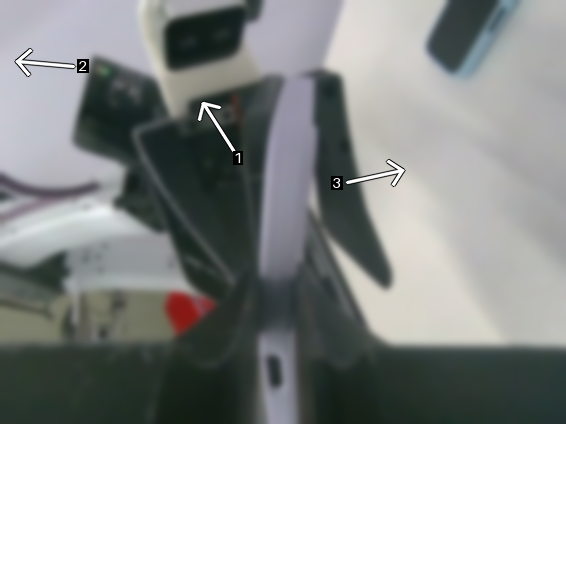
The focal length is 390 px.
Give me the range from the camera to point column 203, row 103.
21 centimetres
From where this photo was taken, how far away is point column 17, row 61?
64 centimetres
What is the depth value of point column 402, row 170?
42 centimetres
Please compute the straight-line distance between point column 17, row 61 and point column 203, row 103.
61 centimetres
